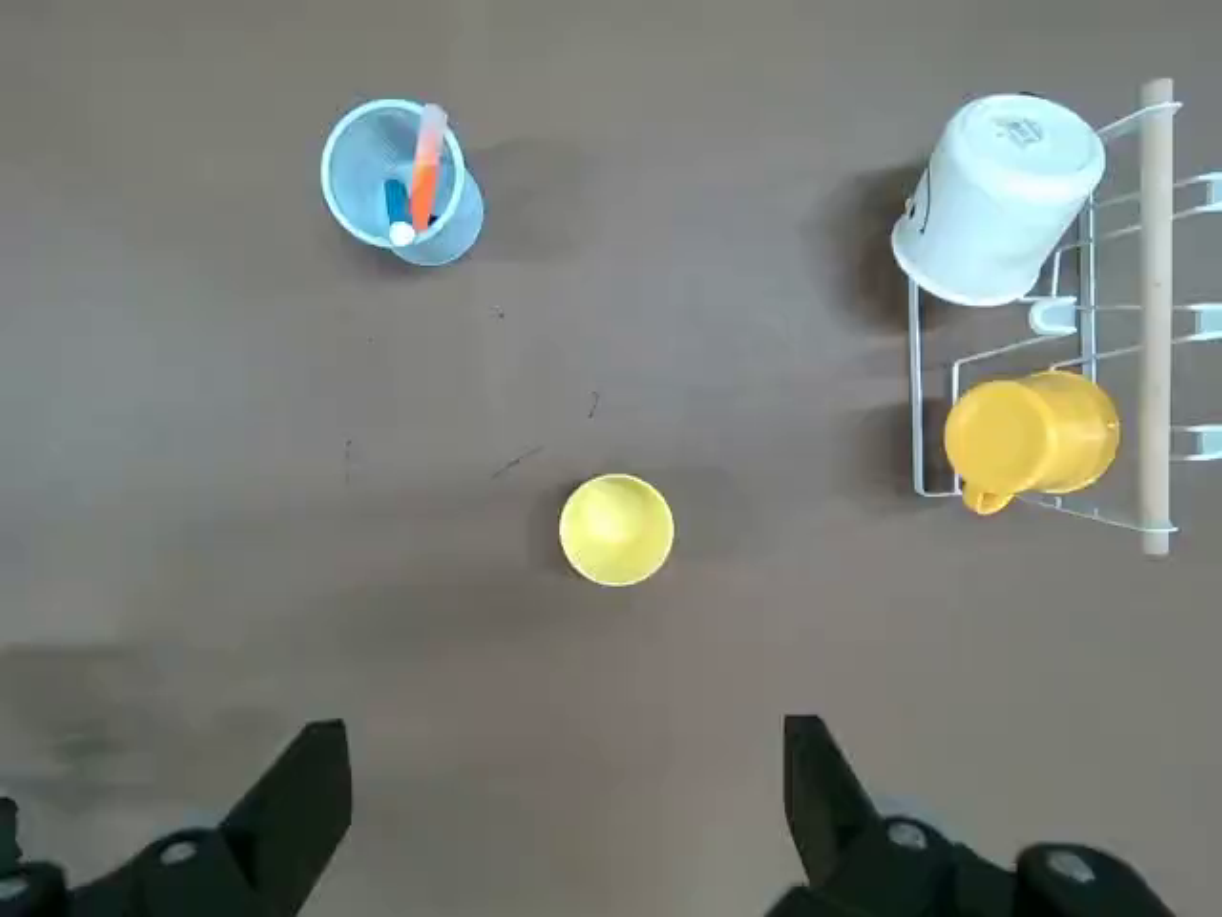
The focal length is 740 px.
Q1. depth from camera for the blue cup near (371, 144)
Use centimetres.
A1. About 48.5 centimetres.

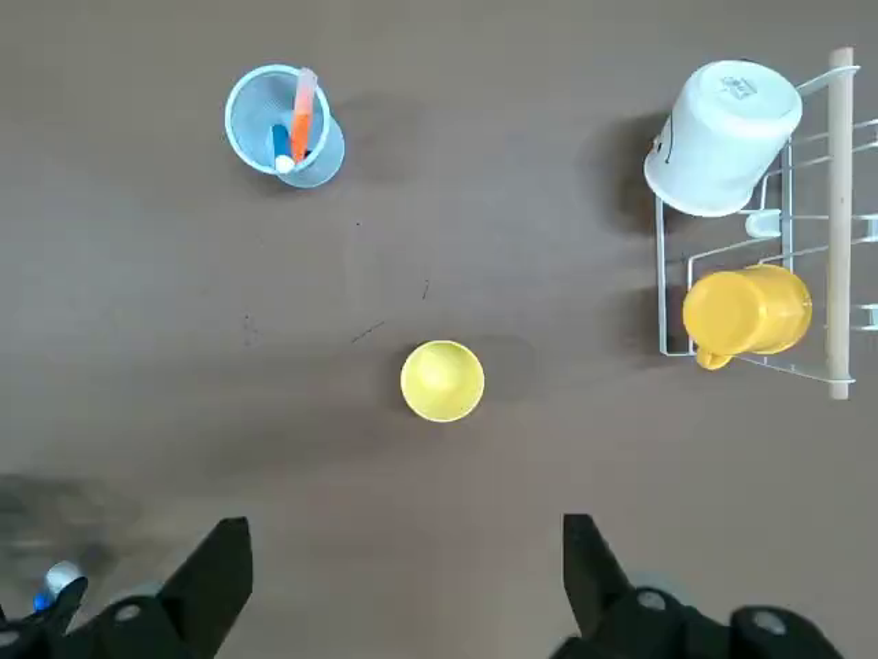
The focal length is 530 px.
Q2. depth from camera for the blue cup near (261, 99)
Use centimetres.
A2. About 47.5 centimetres.

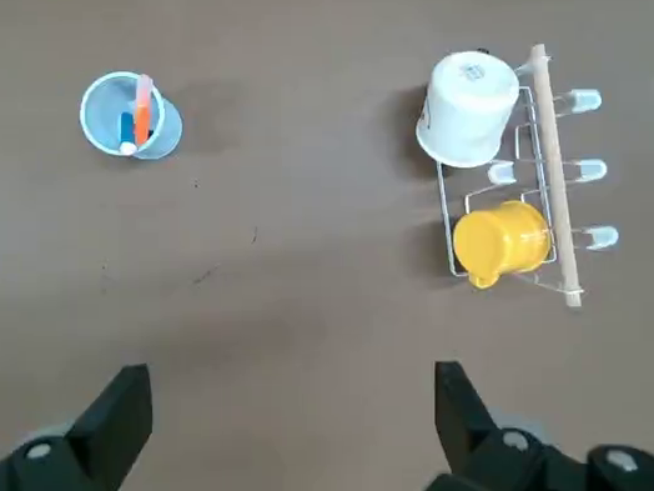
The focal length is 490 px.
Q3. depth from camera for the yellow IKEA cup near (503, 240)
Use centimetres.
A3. About 46.2 centimetres.

